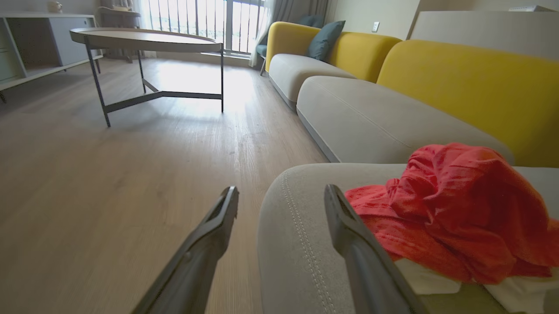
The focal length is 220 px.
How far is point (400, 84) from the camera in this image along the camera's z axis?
1316 mm

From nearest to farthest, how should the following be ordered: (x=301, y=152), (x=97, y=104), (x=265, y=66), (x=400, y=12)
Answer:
1. (x=301, y=152)
2. (x=97, y=104)
3. (x=400, y=12)
4. (x=265, y=66)

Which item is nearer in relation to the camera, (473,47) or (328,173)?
(328,173)

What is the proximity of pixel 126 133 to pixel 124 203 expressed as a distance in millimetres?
558

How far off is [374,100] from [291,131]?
0.585 metres

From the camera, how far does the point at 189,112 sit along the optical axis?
143.6 centimetres

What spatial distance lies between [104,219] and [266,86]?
1909 mm

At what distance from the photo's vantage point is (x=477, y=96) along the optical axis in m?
0.884

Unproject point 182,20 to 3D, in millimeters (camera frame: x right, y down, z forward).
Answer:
(-1297, -1843, 2869)

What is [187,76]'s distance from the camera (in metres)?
2.172

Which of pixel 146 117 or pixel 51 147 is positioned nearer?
pixel 51 147

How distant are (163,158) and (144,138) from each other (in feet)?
0.737

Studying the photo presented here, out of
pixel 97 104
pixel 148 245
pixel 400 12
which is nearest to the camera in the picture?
pixel 148 245

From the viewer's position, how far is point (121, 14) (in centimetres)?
209.5

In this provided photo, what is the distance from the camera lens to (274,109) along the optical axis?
1.698 m

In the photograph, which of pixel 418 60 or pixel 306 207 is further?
pixel 418 60

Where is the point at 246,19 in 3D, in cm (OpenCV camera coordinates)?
(-44.9, -193.3, 302.0)

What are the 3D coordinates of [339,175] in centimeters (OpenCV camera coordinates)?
(10.5, 3.4, 37.5)

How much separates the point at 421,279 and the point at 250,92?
1.987 m

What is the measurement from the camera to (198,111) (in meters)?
1.468

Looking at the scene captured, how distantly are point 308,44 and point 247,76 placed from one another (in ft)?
2.552

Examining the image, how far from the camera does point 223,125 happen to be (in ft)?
4.368

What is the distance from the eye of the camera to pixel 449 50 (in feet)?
3.355
